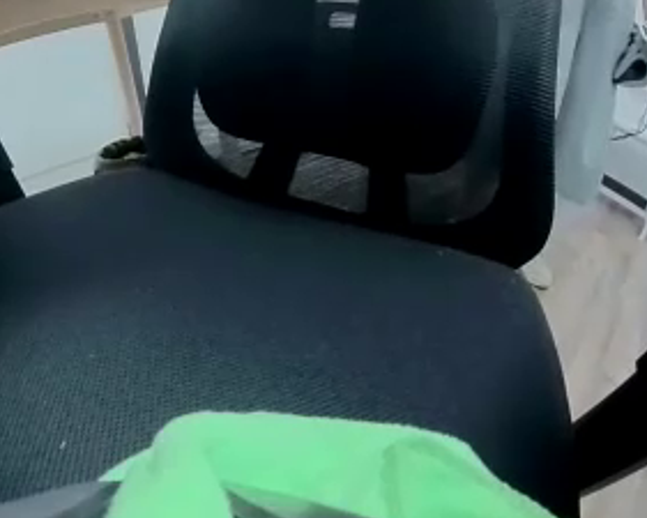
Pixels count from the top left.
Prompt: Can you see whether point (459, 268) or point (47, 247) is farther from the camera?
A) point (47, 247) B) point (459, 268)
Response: B) point (459, 268)

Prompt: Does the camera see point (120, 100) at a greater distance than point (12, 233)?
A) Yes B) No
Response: A) Yes

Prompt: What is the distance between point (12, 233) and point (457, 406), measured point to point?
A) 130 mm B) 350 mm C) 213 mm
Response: B) 350 mm

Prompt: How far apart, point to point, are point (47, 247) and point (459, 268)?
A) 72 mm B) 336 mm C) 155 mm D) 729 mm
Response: B) 336 mm

